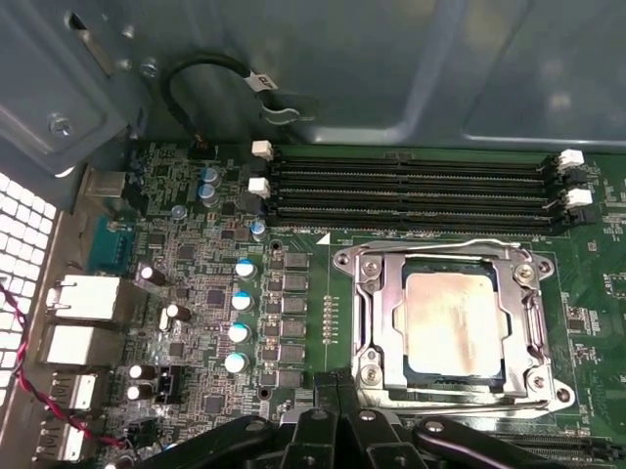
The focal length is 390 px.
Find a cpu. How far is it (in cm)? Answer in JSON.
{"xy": [451, 321], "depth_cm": 16.6}
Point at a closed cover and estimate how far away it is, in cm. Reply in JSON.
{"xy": [383, 276], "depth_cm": 17.6}
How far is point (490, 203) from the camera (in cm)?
18.9
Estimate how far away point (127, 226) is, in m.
0.189
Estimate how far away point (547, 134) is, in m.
0.191
